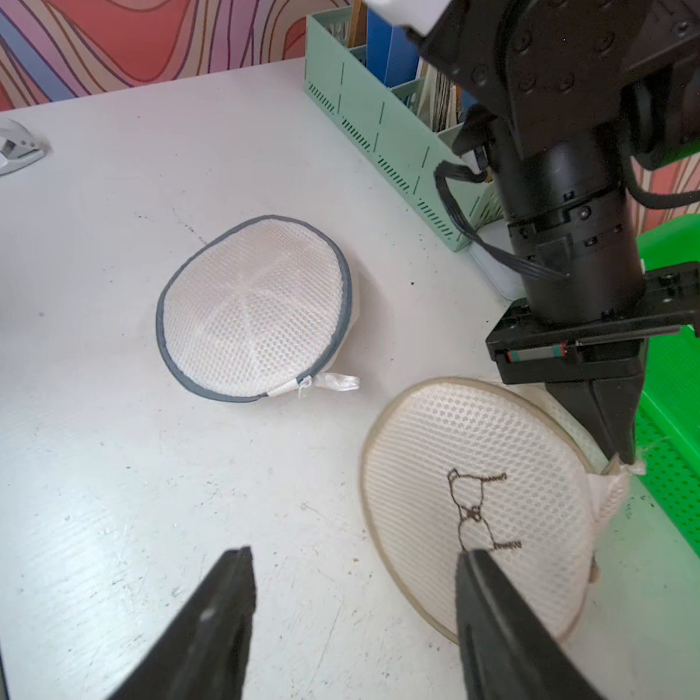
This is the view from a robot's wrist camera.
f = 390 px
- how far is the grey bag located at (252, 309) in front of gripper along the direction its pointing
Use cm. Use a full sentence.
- Along where the gripper points, the separation between its tips and the grey bag located at (252, 309) is 21.2 cm.
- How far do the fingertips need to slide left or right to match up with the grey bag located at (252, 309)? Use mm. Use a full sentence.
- I need to move sideways to line up with the grey bag located at (252, 309), and the move is 86 mm left.
